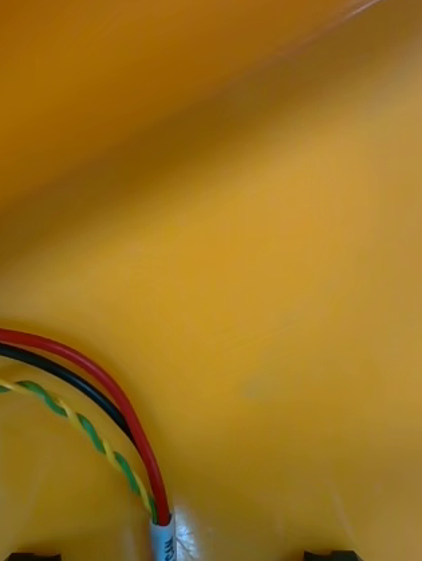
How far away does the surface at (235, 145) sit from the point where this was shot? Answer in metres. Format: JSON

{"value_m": 0.079}

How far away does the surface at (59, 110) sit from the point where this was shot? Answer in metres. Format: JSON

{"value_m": 0.078}

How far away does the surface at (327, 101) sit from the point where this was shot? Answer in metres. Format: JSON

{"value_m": 0.078}

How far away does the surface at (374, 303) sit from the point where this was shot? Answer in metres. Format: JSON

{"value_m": 0.086}

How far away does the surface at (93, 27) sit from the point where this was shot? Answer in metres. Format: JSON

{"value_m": 0.076}

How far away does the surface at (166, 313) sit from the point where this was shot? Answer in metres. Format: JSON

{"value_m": 0.084}

